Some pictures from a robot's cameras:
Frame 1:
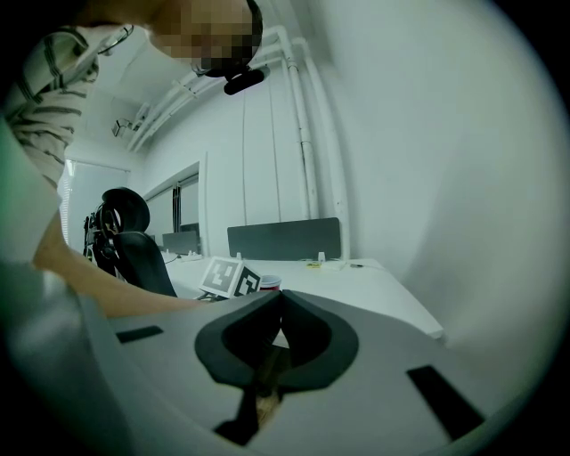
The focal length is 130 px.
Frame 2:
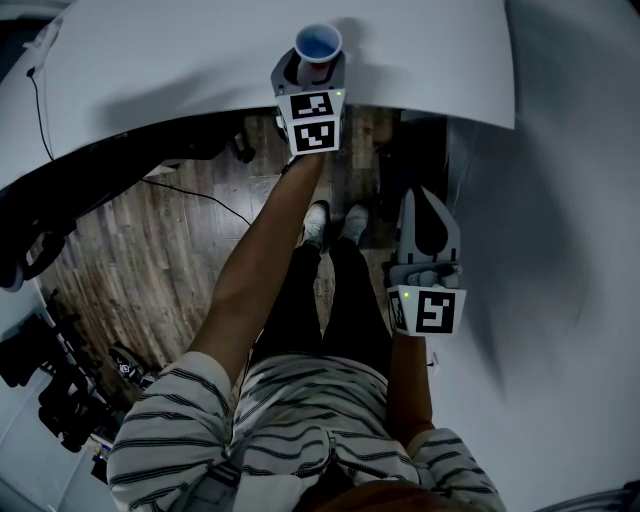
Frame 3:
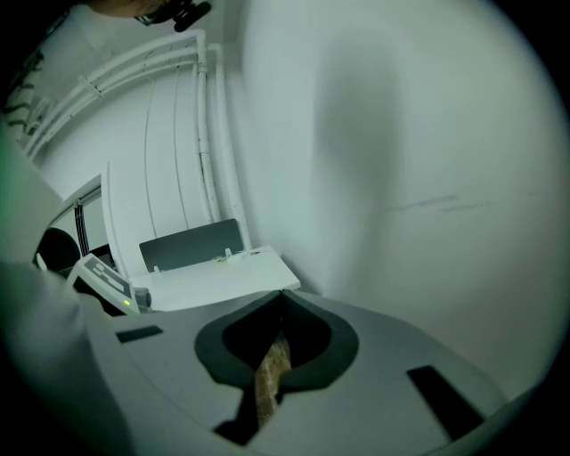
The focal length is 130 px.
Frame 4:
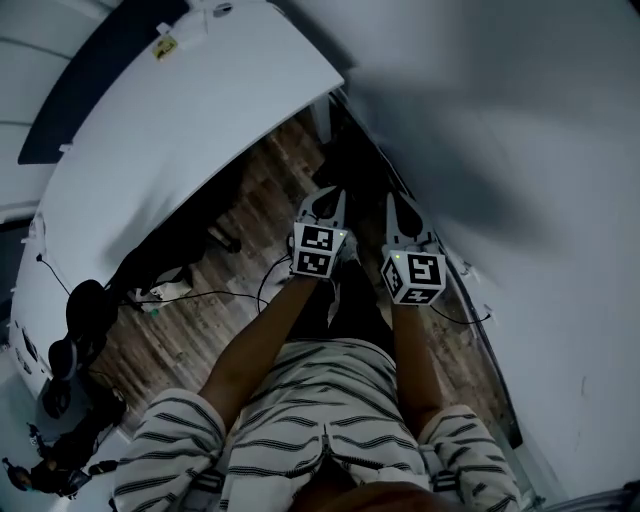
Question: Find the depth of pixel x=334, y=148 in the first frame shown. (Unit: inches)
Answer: 30.0 in

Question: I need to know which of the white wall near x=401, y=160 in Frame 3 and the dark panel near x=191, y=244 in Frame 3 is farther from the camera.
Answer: the dark panel

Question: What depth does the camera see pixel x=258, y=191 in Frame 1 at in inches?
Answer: 40.4 in

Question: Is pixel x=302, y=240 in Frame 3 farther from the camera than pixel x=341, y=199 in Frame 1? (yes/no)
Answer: no

